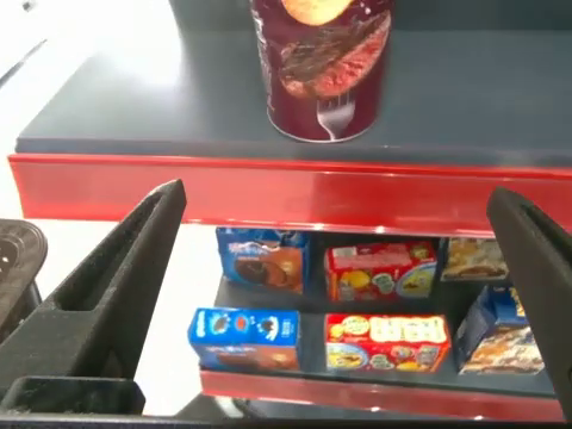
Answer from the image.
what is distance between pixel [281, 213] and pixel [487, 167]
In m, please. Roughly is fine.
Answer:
0.10 m
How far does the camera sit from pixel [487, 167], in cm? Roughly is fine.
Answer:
18 cm
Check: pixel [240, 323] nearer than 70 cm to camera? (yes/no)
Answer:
yes
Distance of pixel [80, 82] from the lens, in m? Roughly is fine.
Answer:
0.24 m
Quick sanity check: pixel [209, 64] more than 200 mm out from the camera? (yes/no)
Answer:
yes
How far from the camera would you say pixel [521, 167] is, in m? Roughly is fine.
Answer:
0.18 m
